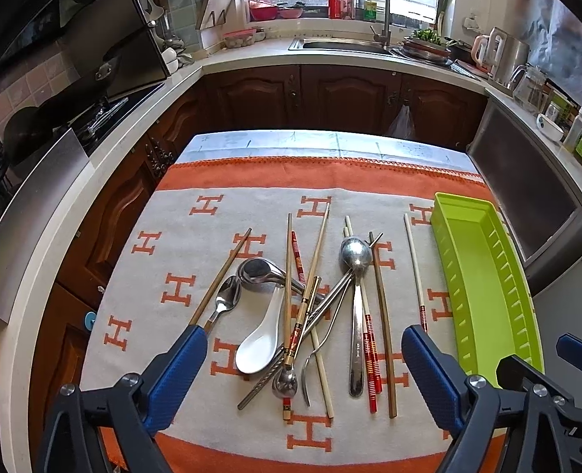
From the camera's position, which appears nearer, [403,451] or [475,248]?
[403,451]

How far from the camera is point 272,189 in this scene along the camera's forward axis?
1.332 feet

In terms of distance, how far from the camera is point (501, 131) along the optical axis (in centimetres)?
61.2

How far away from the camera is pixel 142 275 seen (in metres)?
0.32

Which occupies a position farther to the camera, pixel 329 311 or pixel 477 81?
pixel 477 81

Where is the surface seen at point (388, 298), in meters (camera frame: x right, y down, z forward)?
(0.117, 0.074, 0.281)

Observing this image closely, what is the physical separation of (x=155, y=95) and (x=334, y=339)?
0.74m

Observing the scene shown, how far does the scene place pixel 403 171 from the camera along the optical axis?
1.395 ft

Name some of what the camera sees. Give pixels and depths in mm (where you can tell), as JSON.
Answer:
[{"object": "stove", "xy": [98, 116]}, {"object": "grey cloth", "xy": [221, 444], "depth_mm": 188}, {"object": "fork", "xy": [304, 377], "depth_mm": 230}, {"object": "white ceramic spoon", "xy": [258, 346], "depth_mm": 248}, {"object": "small spoon", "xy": [227, 297], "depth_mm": 289}, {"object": "sink counter", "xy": [336, 46], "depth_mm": 877}]

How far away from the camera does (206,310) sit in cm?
28.6

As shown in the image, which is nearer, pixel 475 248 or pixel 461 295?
pixel 461 295

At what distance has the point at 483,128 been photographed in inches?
28.23

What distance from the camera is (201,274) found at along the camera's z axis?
0.32m

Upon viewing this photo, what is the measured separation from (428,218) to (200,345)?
1.218 feet

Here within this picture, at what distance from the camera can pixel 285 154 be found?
469mm

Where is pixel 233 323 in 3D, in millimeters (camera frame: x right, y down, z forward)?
(-68, 99, 275)

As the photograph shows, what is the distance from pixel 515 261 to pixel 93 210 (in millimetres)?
699

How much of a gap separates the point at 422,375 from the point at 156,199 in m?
0.47
